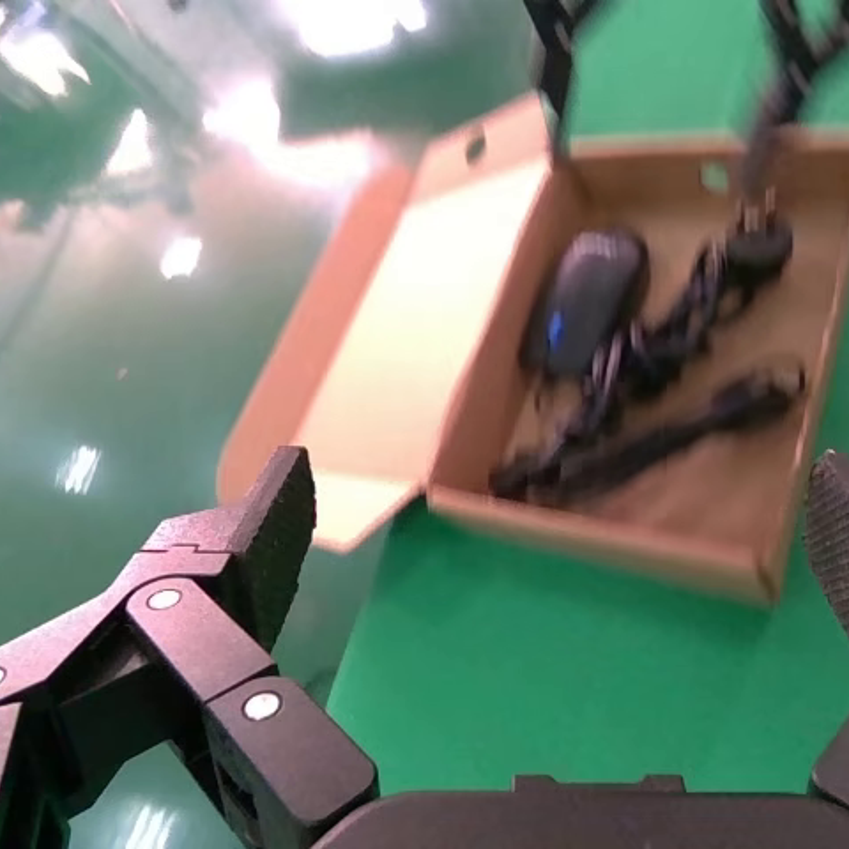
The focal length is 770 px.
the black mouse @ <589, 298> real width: 5.3 centimetres
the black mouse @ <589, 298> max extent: 10.0 centimetres
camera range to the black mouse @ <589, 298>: 45.2 centimetres
